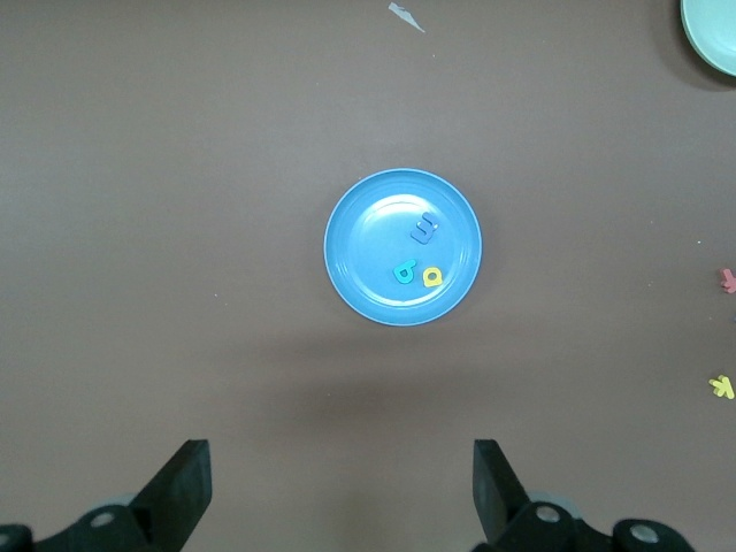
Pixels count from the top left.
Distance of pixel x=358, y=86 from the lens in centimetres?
55.7 cm
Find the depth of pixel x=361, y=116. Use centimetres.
56.1 cm
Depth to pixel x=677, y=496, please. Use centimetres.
62.0 cm
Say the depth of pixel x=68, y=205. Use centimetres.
57.5 cm
